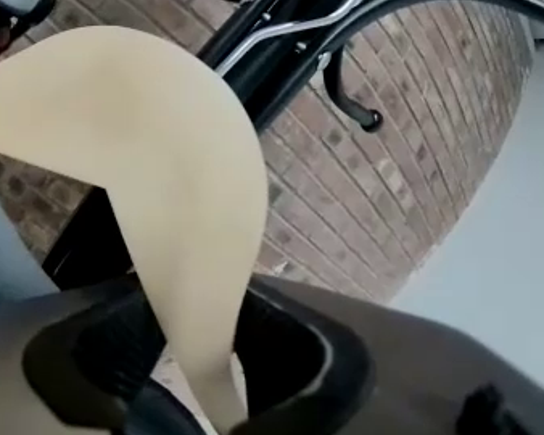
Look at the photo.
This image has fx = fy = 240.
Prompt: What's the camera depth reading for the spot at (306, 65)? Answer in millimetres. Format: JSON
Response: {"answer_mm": 116}

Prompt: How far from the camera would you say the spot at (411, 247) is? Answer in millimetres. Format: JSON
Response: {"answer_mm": 857}

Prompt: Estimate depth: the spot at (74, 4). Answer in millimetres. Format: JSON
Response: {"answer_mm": 222}

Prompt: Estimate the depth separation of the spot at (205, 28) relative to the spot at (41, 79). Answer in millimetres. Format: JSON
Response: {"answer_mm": 291}

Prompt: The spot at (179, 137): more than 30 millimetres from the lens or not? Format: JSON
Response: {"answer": true}

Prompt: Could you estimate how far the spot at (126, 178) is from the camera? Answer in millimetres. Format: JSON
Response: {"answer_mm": 65}

